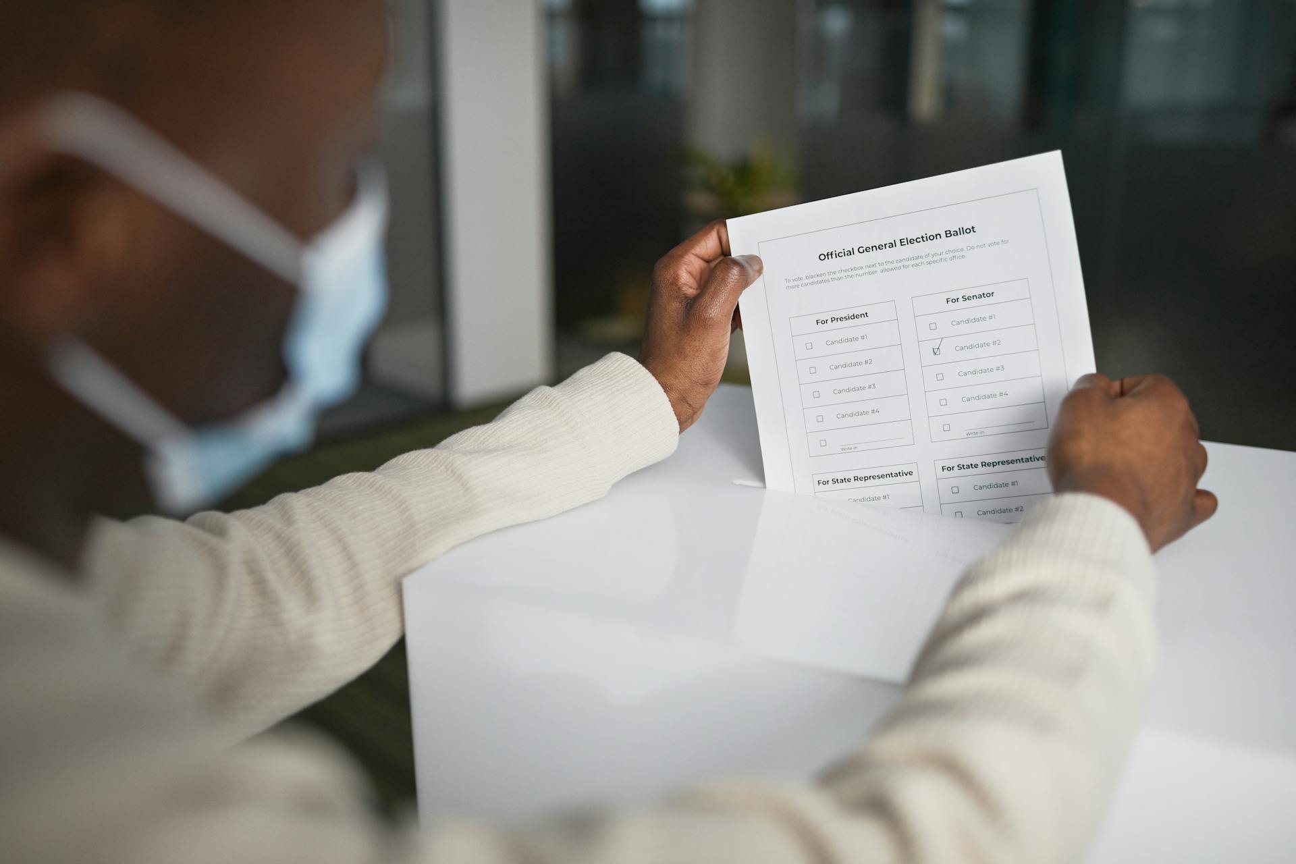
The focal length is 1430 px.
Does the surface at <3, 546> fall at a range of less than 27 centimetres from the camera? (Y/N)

N.

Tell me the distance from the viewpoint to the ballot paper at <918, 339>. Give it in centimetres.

Estimated at 84.9 centimetres.

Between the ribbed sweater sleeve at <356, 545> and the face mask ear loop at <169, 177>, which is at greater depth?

The ribbed sweater sleeve is the more distant one.

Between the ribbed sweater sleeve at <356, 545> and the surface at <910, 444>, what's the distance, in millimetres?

Around 334 millimetres, point to point.

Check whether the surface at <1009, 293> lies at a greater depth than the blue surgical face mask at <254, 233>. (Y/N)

Y.

